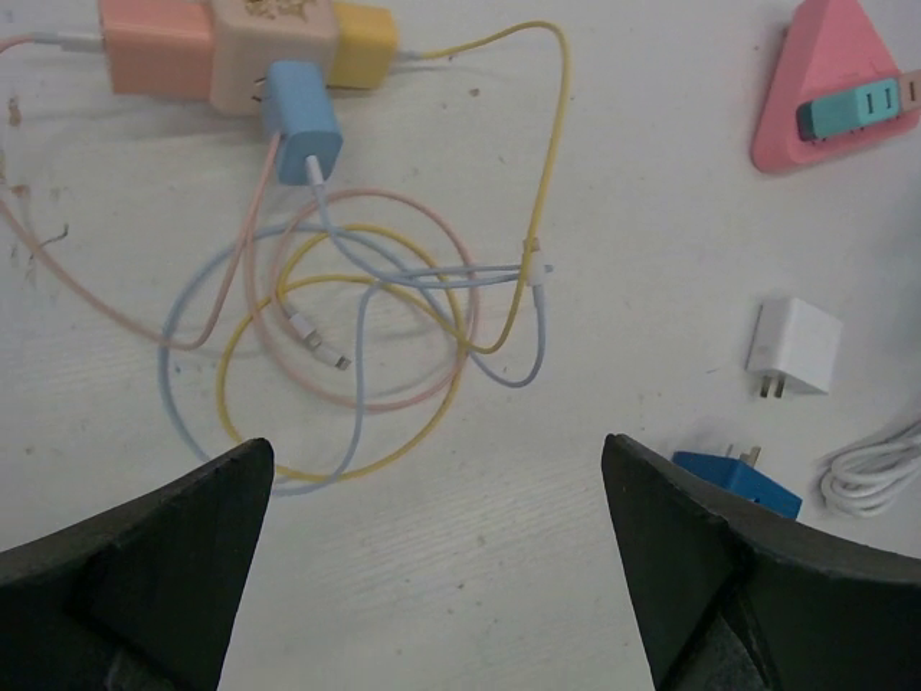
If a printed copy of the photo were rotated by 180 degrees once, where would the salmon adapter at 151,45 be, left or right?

right

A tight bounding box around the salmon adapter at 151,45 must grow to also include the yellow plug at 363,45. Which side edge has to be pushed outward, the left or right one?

right

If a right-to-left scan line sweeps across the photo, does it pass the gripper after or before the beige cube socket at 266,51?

before

